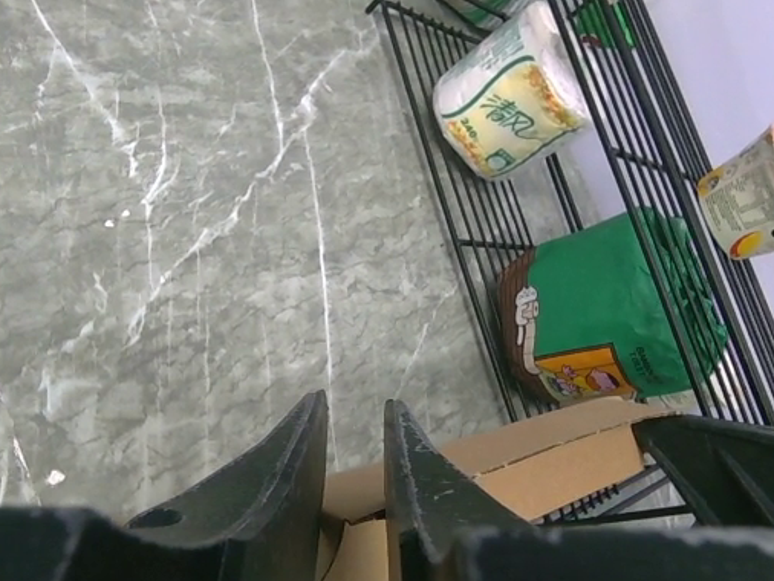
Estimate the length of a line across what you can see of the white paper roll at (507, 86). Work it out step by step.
Actual span ≈ 9.6 cm
Edge pixels: (477, 45), (553, 149)
Span in pixels = √((553 − 477)² + (149 − 45)²) = 129 px
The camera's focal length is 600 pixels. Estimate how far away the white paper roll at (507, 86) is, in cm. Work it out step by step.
Depth = focal length × actual span / span in pixels = 600 × 9.6 / 129 = 44.7 cm
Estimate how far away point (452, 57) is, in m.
0.540
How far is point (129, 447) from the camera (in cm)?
26.0
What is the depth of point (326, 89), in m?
0.422
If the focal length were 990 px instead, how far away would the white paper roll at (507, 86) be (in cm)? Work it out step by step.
Depth = focal length × actual span / span in pixels = 990 × 9.6 / 129 = 73.7 cm
